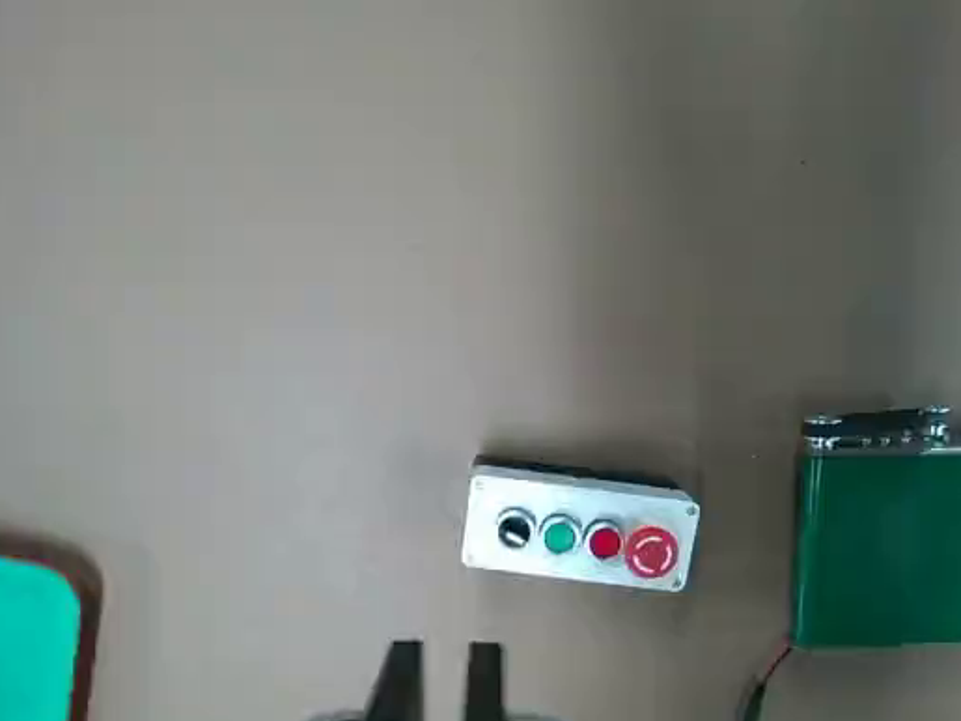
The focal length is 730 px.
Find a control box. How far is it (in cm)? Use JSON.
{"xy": [581, 538], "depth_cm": 53.2}
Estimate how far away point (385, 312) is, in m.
0.57
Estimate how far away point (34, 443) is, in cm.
59.0
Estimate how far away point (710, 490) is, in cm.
59.9
